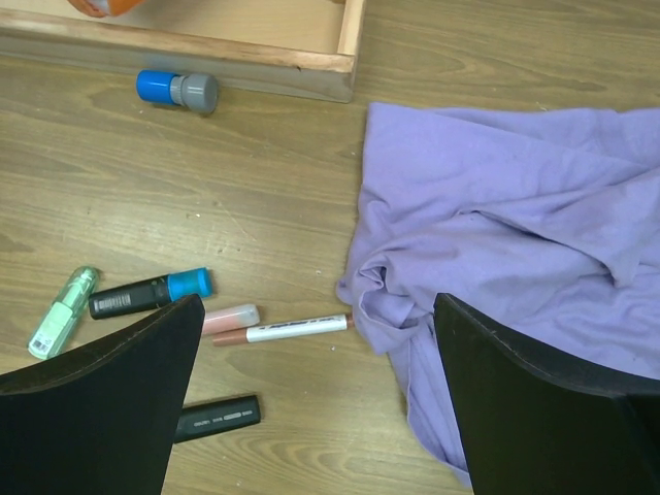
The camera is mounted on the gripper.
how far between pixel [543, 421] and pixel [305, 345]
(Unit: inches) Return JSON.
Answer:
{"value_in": 11.6}
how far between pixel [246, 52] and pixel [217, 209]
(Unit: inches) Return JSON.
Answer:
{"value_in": 5.3}
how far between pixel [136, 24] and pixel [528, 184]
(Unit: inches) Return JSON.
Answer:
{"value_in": 15.5}
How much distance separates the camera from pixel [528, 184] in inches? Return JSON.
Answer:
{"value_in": 14.0}
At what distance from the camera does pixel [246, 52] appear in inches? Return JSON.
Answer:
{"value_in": 12.9}
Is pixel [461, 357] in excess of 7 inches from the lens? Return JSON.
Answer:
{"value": false}
